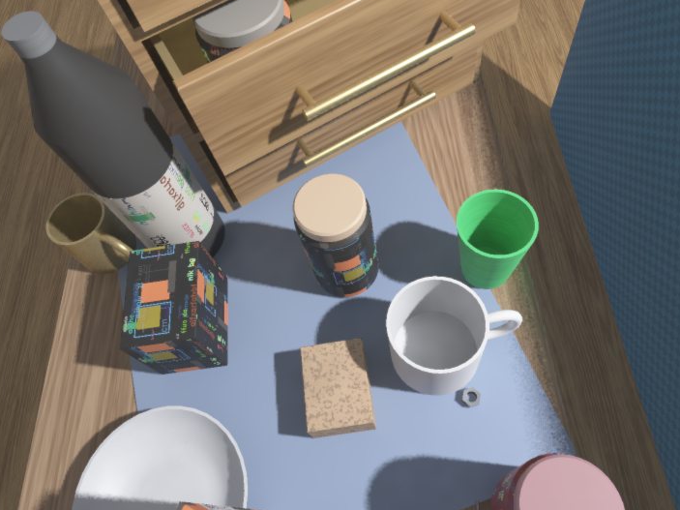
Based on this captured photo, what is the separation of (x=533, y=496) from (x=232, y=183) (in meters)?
0.423

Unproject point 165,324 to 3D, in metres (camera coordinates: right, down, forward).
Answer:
(-0.161, 0.064, 0.495)

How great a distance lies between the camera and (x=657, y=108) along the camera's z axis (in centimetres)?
94.4

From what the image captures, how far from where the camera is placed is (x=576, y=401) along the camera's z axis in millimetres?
1170

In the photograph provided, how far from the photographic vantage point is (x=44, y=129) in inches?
16.52

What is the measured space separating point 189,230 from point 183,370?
147 mm

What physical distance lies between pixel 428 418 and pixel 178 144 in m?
0.476

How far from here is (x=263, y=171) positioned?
0.610 meters

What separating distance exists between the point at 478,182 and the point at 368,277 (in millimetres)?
189

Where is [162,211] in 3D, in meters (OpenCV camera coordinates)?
(-0.175, -0.043, 0.523)

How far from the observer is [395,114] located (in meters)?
0.595

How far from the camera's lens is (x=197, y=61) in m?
0.576

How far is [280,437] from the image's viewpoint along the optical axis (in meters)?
0.527

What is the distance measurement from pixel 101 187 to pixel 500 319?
0.376 meters

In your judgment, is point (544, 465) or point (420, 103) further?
point (420, 103)

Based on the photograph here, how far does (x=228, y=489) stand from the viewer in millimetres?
502

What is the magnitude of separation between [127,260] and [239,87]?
11.38 inches

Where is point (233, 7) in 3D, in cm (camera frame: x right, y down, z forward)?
(-9.1, -21.1, 45.0)

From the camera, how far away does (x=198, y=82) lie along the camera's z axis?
1.333ft
